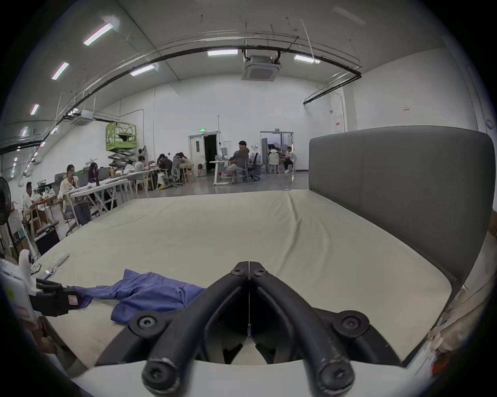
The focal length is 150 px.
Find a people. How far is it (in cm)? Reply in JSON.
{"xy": [239, 159], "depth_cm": 425.3}
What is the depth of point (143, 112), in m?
5.614
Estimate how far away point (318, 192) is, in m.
1.224
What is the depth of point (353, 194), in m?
0.756
